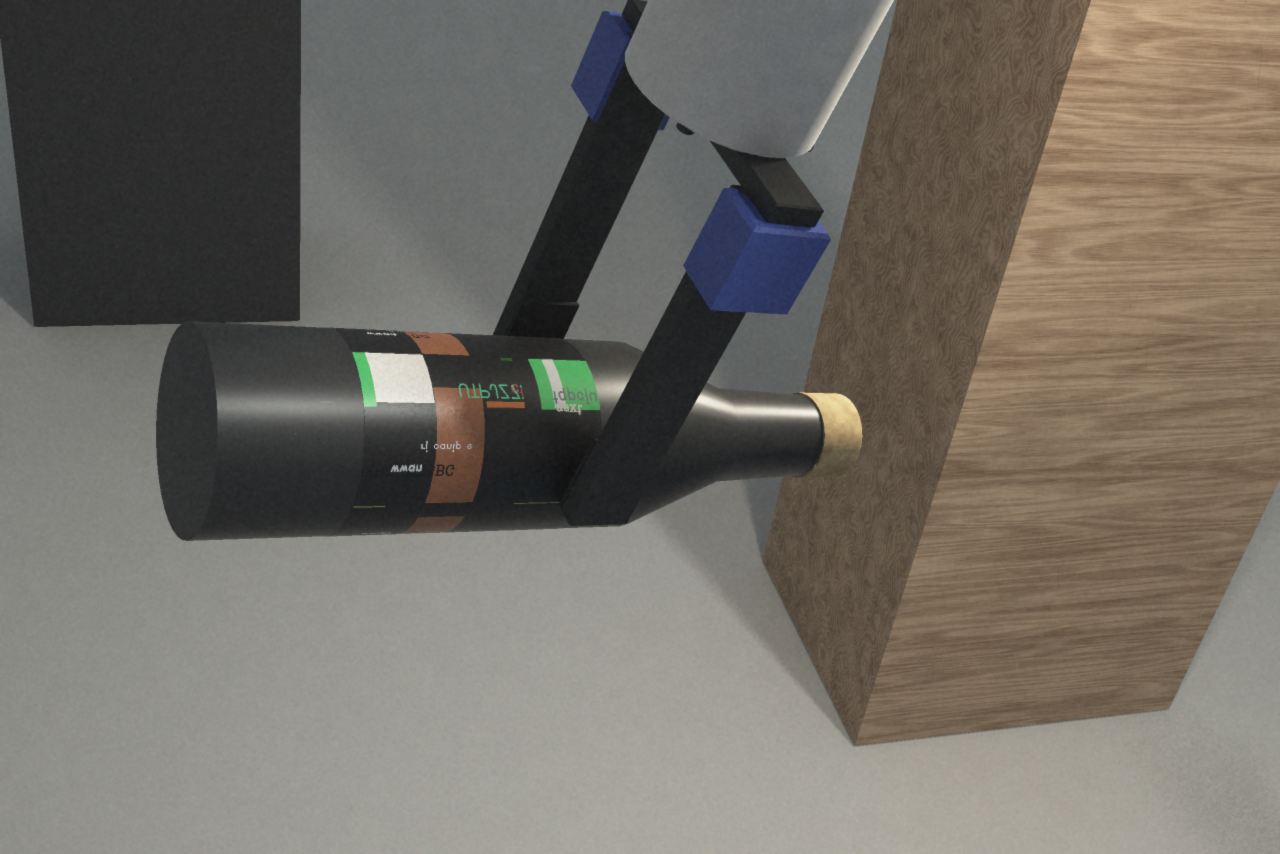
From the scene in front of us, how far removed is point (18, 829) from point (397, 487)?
3.767 feet

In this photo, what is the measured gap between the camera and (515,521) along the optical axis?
43.9 cm

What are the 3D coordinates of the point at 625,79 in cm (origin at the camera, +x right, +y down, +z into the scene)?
(-0.4, -9.8, 41.3)

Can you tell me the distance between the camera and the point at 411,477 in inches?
16.03

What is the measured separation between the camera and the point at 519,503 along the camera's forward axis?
432 mm

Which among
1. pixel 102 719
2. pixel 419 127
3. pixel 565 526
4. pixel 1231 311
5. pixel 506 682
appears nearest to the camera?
pixel 565 526

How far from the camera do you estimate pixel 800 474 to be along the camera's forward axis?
512mm

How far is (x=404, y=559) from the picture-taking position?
175.1cm

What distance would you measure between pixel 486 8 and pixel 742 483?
1.759 m

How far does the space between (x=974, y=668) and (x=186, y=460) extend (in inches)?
50.90

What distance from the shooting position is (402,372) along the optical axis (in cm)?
40.8

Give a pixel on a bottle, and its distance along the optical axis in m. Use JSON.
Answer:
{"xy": [436, 431], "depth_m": 0.408}

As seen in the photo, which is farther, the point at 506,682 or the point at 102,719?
the point at 506,682

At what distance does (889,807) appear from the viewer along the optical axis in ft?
5.038

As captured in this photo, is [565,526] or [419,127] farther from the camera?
[419,127]

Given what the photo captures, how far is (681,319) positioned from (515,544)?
1434mm

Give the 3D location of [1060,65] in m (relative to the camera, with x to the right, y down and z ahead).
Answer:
(0.335, -0.288, 1.167)

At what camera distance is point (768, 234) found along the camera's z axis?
1.177ft
